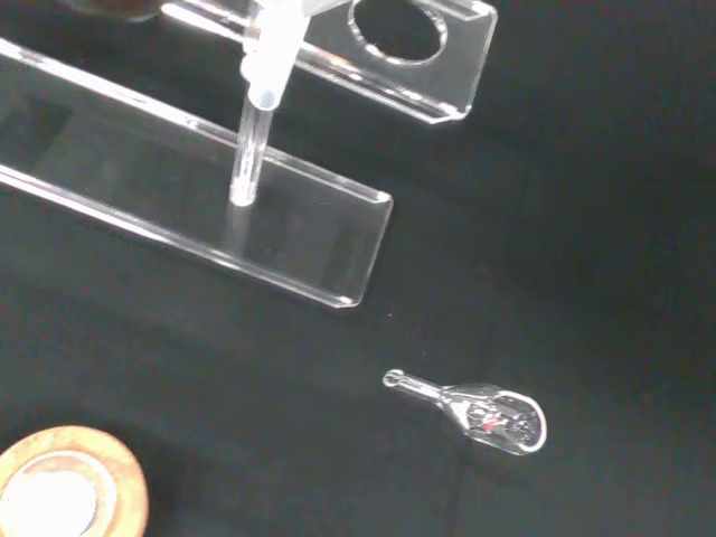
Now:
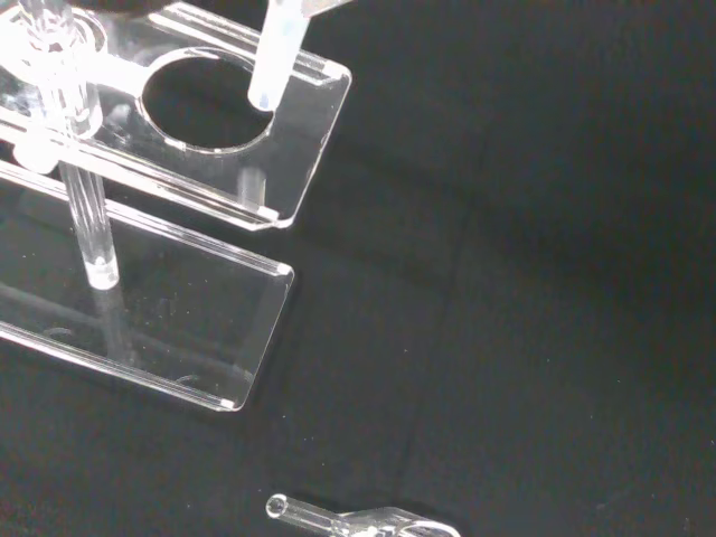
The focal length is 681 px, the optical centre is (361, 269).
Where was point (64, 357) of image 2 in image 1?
[214, 258]
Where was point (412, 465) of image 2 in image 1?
[494, 356]
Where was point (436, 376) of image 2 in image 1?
[510, 288]
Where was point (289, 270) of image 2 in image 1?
[387, 198]
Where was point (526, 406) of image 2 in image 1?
[583, 315]
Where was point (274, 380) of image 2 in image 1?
[380, 285]
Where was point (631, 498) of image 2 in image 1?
[671, 390]
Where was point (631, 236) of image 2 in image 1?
[665, 184]
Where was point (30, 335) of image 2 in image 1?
[186, 239]
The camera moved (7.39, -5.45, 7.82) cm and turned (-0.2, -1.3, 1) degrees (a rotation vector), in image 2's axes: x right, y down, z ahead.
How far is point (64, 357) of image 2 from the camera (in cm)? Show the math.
Same point in image 1: (214, 258)
Lens distortion: small
With the camera's turn undone = (214, 258) rotated by (0.2, 1.3, -1) degrees = (230, 258)
Disparity in x = 230 - 64 = 166 px
Pixels from centre = 230 - 361 = -131 px
Depth = (focal length * move right - pixels from centre * move ahead) / disparity = (681 * 7.39 - (-131) * 7.82) / 166 = (5032.59 - (-1024.42)) / 166 = 6057.01 / 166 = 36.5 cm
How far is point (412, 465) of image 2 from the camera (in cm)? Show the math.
Same point in image 1: (494, 356)
Lens distortion: small
With the camera's turn undone = (494, 356) rotated by (0.2, 1.3, -1) degrees = (512, 352)
Disparity in y = 352 - 465 = -113 px
Pixels from centre = 352 - 269 = 83 px
Depth = (focal length * move down - pixels from centre * move ahead) / disparity = (681 * (-5.45) - 83 * 7.82) / (-113) = (-3711.45 - 649.06) / (-113) = -4360.51 / (-113) = 38.6 cm
